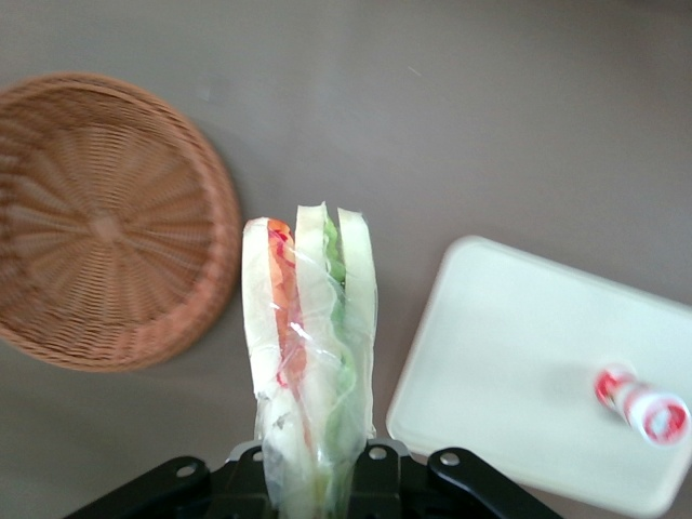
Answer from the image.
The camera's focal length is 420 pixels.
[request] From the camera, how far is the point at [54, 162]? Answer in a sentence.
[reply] The z-distance from the camera to the point at [54, 162] is 44.1 cm.
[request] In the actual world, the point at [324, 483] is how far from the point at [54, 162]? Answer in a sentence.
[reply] Measured in 3D, the distance from the point at [324, 483] to the point at [54, 162] is 48.2 cm.
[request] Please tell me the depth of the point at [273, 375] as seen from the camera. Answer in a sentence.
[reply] The point at [273, 375] has a depth from the camera of 12.5 cm.
